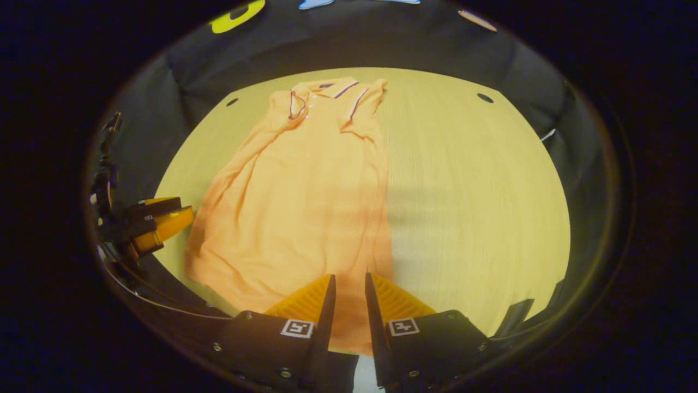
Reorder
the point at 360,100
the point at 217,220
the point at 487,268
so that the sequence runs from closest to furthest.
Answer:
1. the point at 487,268
2. the point at 217,220
3. the point at 360,100

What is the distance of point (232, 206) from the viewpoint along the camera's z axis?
0.207m

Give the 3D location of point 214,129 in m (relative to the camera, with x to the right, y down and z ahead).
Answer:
(-0.405, -0.242, 0.358)

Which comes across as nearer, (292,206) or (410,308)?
(410,308)

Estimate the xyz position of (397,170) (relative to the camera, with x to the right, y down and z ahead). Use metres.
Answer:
(0.062, -0.046, 0.221)

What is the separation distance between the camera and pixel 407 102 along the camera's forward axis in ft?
0.977

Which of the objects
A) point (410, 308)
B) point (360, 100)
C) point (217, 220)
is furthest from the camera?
point (360, 100)

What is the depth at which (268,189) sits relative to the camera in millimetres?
222

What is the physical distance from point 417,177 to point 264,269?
9.11 inches

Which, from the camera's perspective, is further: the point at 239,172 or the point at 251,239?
the point at 239,172

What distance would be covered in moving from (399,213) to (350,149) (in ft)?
0.406

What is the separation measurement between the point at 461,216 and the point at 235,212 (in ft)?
0.969

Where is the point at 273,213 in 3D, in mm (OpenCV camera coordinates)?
(-97, 17, 205)

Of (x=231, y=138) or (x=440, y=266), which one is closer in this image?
(x=440, y=266)

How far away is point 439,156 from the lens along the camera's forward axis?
0.224 metres

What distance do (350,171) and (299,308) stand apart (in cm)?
18.5

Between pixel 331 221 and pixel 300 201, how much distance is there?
5.0cm

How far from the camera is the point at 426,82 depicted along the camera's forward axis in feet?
1.138

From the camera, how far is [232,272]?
0.167m

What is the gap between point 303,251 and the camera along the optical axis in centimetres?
18.2

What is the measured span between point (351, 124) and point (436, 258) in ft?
0.824

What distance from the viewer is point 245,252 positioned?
0.182 metres

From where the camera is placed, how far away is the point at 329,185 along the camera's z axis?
0.710 ft
